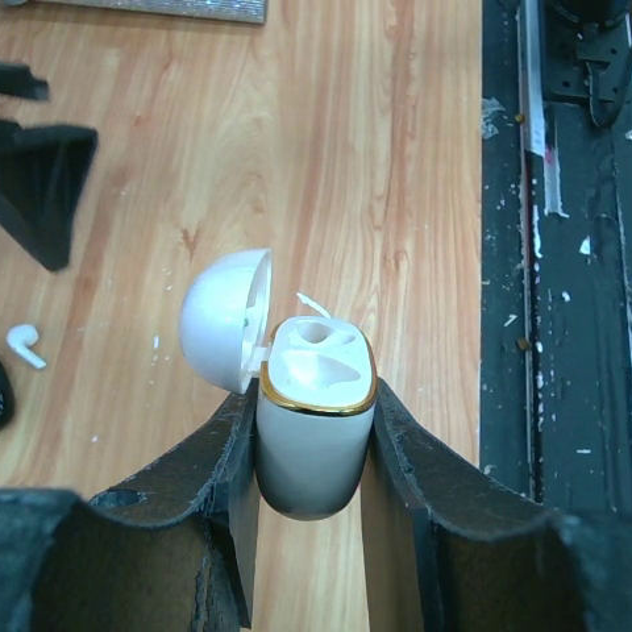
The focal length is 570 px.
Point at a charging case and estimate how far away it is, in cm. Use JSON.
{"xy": [311, 362], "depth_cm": 10.7}
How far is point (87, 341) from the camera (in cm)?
36.8
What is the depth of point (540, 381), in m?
0.372
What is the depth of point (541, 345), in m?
0.381
